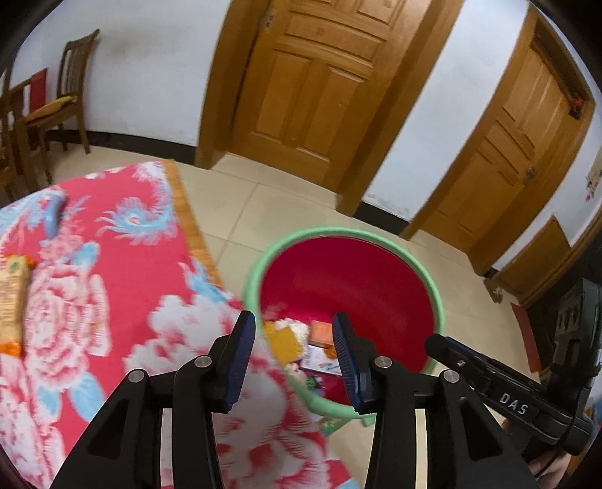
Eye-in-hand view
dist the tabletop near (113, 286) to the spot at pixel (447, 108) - 1330 millimeters
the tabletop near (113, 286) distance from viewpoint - 149 millimeters
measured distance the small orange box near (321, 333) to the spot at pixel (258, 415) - 312 millimeters
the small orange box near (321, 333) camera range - 431 millimeters
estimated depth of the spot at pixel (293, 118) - 1191 millimeters
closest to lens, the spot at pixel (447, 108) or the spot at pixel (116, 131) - The spot at pixel (447, 108)
